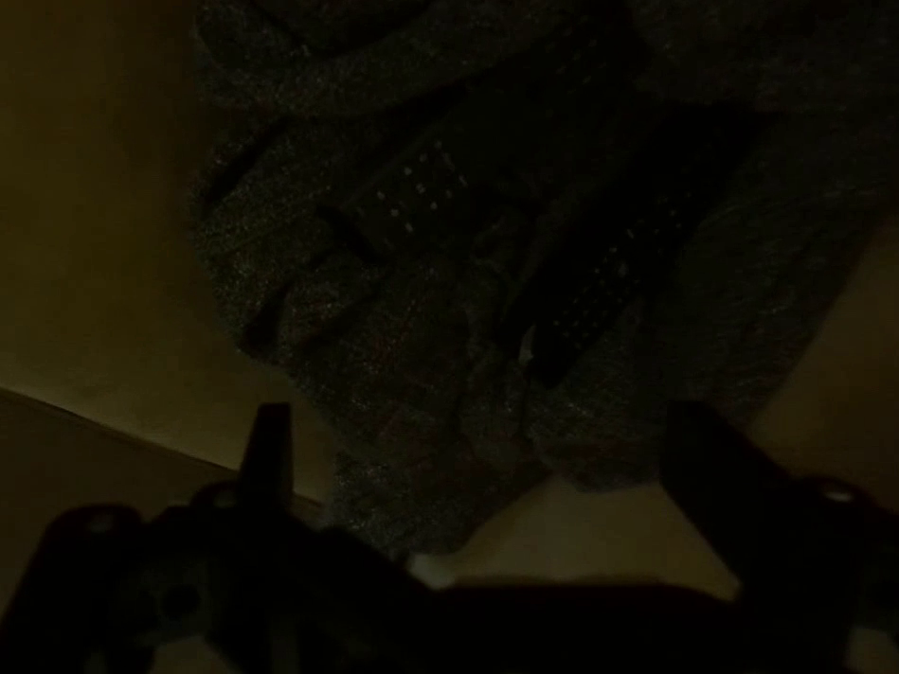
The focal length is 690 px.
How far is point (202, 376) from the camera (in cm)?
48.9
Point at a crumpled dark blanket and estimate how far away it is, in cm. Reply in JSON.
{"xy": [397, 343], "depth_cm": 38.1}
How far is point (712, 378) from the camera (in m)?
0.360
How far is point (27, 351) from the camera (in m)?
0.482
